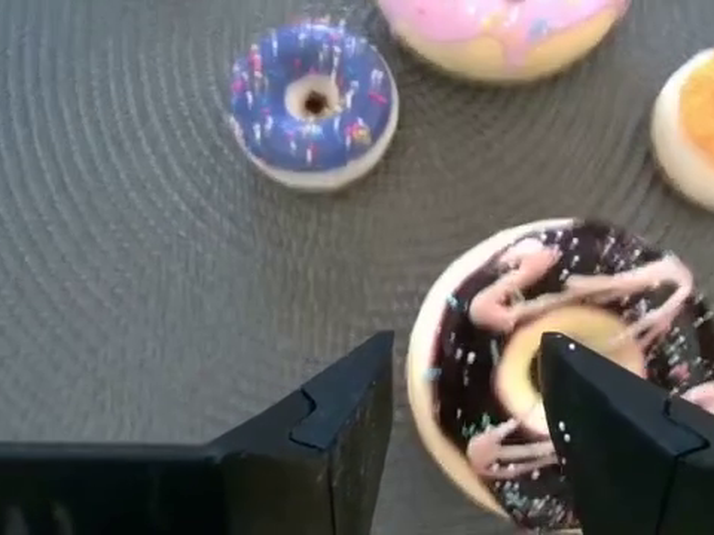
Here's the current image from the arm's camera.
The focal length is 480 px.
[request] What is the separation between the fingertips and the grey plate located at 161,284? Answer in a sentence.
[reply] The gap between the jaw tips and the grey plate is about 95 millimeters.
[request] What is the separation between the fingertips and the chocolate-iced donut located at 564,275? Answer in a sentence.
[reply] The gap between the jaw tips and the chocolate-iced donut located at 564,275 is about 30 millimeters.
